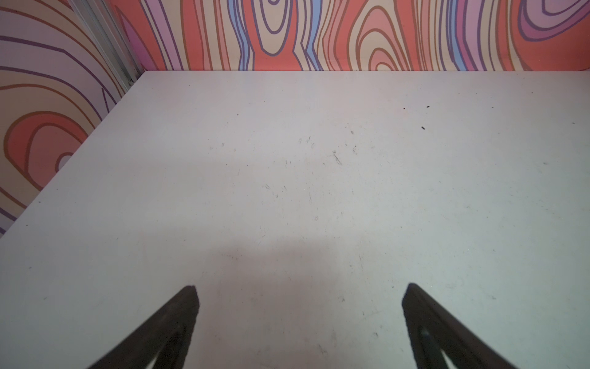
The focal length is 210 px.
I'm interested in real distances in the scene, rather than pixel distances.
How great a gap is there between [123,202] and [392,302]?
0.833 feet

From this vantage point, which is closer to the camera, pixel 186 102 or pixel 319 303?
pixel 319 303

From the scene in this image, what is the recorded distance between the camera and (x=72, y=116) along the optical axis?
29.9 cm

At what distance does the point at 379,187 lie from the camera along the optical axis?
21.7 centimetres

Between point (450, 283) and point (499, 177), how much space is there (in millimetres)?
145

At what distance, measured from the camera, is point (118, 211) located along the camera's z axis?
197 millimetres

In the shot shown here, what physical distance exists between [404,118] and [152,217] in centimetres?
32.4

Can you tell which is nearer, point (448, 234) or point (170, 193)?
point (448, 234)

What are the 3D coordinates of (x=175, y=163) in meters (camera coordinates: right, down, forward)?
(-0.138, -0.019, 0.234)

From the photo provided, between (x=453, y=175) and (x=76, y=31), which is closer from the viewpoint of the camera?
(x=453, y=175)

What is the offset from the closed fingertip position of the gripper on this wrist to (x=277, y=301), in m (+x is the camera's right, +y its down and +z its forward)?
(-0.014, 0.032, 0.058)

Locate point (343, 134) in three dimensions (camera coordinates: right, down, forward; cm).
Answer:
(6.0, -5.6, 26.8)

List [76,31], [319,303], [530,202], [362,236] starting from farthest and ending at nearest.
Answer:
[76,31] → [530,202] → [362,236] → [319,303]

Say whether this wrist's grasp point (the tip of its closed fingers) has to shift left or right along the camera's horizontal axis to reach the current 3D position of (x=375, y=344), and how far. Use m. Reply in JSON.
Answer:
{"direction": "right", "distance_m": 0.054}

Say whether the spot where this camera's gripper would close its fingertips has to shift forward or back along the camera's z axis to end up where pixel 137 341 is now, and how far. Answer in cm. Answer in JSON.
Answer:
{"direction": "back", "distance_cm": 3.1}

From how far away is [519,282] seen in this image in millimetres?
163

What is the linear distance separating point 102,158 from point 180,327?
9.79 inches

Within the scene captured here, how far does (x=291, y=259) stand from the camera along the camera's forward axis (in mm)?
171

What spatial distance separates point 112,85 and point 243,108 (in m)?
0.265

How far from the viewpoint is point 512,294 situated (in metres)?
0.157

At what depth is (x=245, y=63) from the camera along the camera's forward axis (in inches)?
15.72

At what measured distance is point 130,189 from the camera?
211 millimetres

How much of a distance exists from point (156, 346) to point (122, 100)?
0.360m

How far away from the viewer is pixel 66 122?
0.950ft

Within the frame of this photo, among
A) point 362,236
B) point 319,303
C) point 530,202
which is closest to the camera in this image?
point 319,303

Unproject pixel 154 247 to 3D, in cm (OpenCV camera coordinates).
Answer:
(-12.2, 5.3, 17.5)

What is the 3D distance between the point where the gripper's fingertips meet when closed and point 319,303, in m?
0.069
